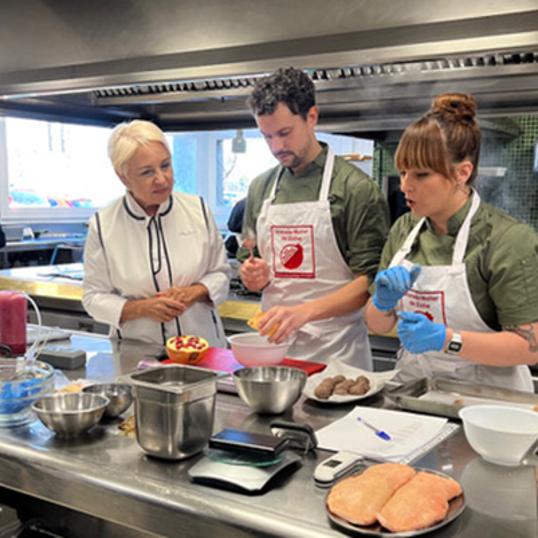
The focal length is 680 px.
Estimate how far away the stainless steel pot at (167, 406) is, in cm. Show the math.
Opposite edges: (173, 364), (173, 460)
Actual size across the line of sight ~ 20.9 cm
Size in the image = 460 - 364 = 96 px
Distance from the camera = focal length * actual size / size in the image = 680 * 20.9 / 96 = 148.0 cm
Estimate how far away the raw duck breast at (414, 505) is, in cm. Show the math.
Opposite edges: (446, 476), (390, 532)
Actual size across the line of sight ~ 13.6 cm
Size in the image = sqrt((446 - 390)**2 + (532 - 476)**2) = 79 px
Distance from the camera = focal length * actual size / size in the image = 680 * 13.6 / 79 = 117.1 cm
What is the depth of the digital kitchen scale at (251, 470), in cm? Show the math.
Opposite edges: (189, 468), (294, 470)
Actual size across the line of sight ~ 21.1 cm
Size in the image = sqrt((294 - 189)**2 + (470 - 468)**2) = 105 px
Distance from the camera = focal length * actual size / size in the image = 680 * 21.1 / 105 = 136.6 cm
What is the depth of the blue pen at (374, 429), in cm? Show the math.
Opposite edges: (356, 419), (391, 440)
Actual size across the line of sight ~ 9.5 cm
Size in the image = sqrt((391 - 356)**2 + (440 - 419)**2) = 41 px
Distance from the camera = focal length * actual size / size in the image = 680 * 9.5 / 41 = 157.6 cm
